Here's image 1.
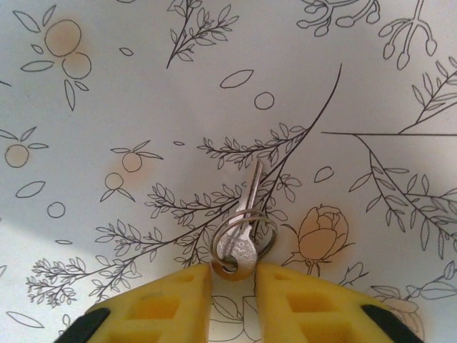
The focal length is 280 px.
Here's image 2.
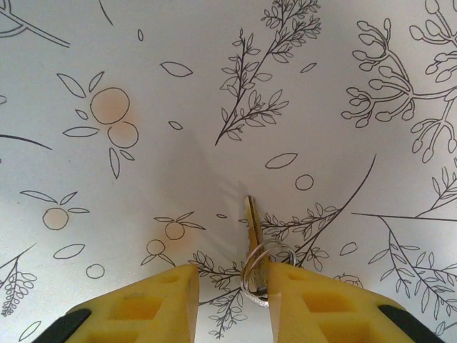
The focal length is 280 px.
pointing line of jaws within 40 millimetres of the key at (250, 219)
yes
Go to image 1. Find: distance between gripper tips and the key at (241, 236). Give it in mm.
15 millimetres
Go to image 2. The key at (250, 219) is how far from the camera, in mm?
97 millimetres
